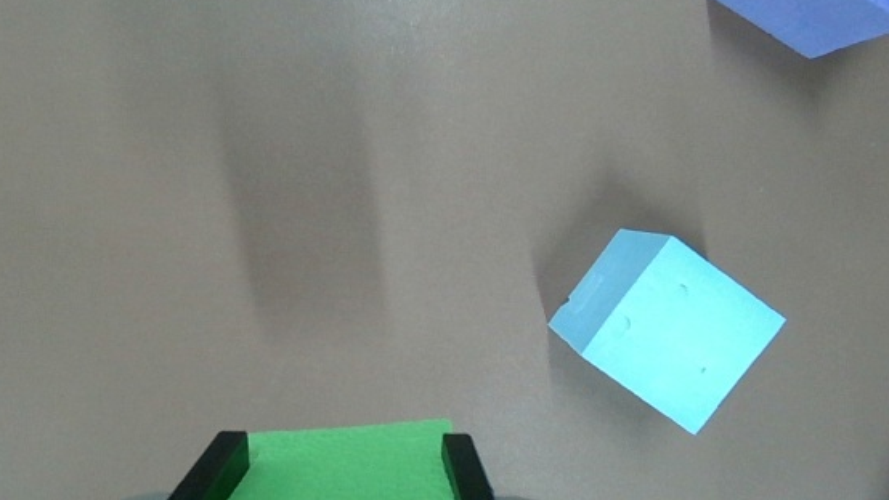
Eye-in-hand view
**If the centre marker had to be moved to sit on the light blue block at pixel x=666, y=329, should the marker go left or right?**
right

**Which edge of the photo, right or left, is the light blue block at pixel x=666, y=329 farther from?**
left

